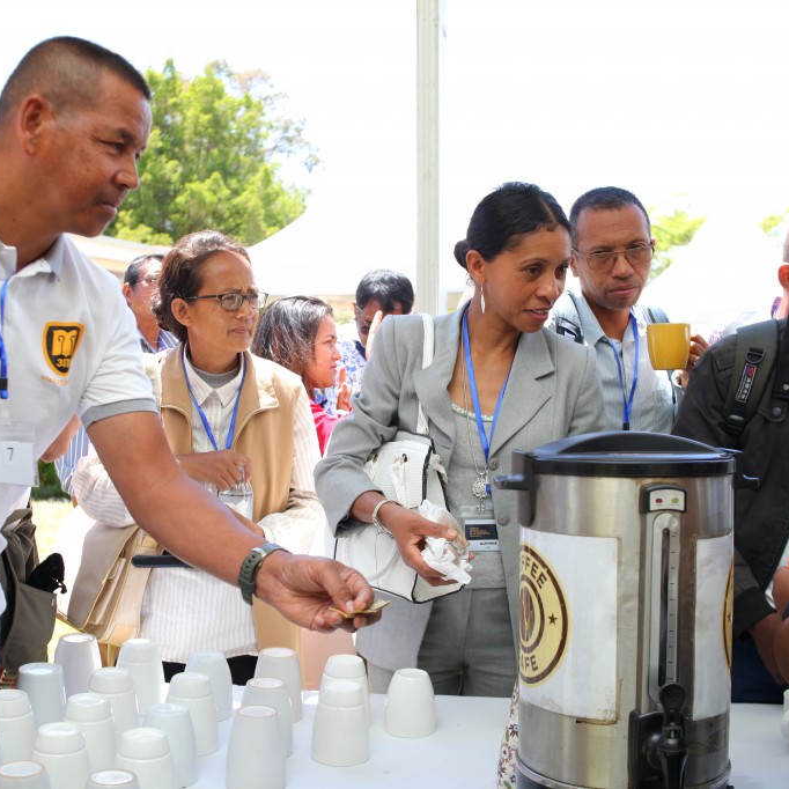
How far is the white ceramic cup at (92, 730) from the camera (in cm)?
167.2
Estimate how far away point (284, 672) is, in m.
2.06
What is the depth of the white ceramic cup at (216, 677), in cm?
202.7
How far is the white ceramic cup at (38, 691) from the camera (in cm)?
186.5
